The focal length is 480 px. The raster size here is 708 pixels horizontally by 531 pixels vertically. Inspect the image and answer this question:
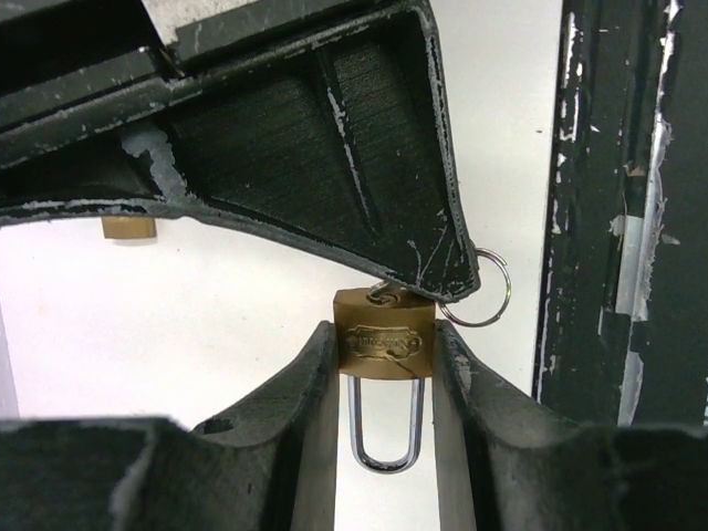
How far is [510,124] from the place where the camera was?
0.337 meters

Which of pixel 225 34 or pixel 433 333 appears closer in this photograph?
pixel 225 34

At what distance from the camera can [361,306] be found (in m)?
0.136

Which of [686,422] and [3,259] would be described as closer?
[686,422]

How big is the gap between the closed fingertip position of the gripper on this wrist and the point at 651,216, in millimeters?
248

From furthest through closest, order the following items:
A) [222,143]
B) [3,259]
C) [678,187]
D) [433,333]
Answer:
[3,259] > [678,187] > [433,333] > [222,143]

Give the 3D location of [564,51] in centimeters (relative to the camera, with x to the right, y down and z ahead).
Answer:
(14.3, -14.5, 31.2)

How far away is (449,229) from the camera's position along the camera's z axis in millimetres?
126

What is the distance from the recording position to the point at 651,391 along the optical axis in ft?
1.059

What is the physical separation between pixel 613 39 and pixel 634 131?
0.200 ft

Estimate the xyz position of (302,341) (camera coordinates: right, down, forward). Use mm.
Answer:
(-48, 73, 464)

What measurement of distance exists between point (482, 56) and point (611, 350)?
232mm

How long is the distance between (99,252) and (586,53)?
0.536 meters

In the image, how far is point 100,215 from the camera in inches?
3.72

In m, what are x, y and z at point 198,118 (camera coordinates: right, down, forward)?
(-0.031, -0.029, 0.098)

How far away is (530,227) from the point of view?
0.345 meters

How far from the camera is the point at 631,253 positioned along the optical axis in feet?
1.030

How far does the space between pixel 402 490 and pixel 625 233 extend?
0.304 metres

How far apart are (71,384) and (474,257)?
673mm

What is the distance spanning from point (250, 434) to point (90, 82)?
64mm

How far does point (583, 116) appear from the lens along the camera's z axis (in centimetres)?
31.3

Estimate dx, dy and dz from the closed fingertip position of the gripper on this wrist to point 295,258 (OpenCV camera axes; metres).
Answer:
(-0.063, -0.026, 0.299)

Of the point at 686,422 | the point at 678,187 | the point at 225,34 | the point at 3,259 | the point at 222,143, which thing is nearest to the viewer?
the point at 225,34

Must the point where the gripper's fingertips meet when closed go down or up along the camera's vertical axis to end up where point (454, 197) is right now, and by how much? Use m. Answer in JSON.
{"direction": "up", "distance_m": 0.036}

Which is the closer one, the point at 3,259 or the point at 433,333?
the point at 433,333

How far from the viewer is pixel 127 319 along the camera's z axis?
57.4cm

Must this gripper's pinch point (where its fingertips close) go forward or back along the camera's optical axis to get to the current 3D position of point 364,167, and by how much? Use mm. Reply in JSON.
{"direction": "back", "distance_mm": 37}
